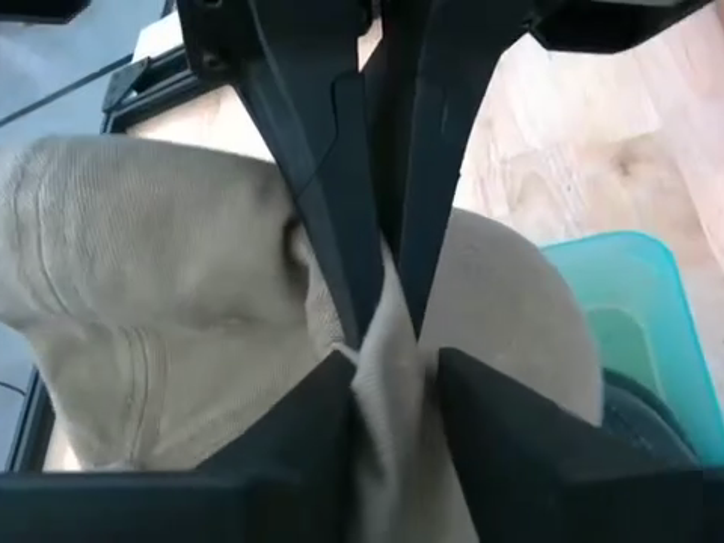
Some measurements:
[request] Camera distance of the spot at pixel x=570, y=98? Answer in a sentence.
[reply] It's 0.328 metres away.
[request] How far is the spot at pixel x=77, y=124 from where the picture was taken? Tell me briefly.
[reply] Close to 2.511 metres.
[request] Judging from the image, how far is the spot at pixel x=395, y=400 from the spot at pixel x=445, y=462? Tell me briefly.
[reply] Just about 0.020 metres.
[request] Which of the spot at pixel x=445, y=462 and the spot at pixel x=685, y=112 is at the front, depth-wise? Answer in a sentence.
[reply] The spot at pixel x=445, y=462 is in front.
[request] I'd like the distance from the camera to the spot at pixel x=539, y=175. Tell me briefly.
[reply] 0.314 metres or so.
